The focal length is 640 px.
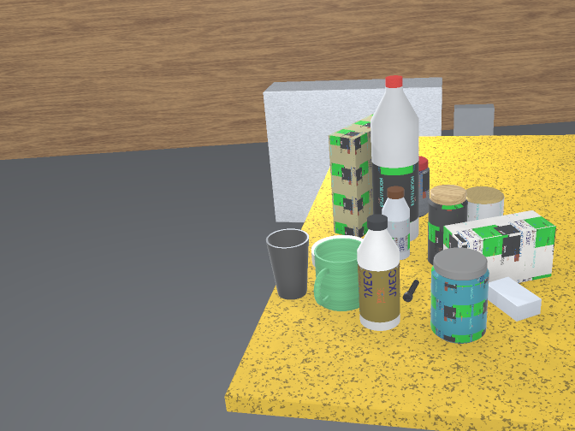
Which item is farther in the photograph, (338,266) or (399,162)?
(399,162)

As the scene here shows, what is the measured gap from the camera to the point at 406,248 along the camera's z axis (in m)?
1.162

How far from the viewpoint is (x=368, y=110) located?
2930mm

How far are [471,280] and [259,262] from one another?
6.783 feet

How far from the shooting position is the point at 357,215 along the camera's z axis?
1.234 m

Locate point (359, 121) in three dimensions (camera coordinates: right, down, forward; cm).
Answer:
(14.4, -18.6, 126.8)

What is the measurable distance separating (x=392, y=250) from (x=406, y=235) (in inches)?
9.19

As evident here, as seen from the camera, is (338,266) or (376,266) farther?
(338,266)

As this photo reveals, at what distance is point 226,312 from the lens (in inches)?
100.29

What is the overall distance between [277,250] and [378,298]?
0.602 feet

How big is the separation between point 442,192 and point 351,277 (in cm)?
22.6

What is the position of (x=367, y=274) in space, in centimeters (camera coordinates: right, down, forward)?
(11.8, 8.7, 93.8)

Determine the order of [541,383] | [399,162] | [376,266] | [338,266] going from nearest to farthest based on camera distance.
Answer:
[541,383]
[376,266]
[338,266]
[399,162]

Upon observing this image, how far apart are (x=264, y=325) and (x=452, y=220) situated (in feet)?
1.181

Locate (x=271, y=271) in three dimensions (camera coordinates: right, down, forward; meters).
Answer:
(-0.070, 0.247, 2.820)

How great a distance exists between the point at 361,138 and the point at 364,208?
5.68 inches

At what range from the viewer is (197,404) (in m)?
2.062

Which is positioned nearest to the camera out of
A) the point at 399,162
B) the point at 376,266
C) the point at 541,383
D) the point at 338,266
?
the point at 541,383

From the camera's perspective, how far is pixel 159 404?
2.082 meters

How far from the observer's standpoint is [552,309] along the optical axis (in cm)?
98.5

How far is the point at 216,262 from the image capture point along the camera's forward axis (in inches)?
115.62

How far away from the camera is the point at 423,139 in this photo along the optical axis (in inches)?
69.95
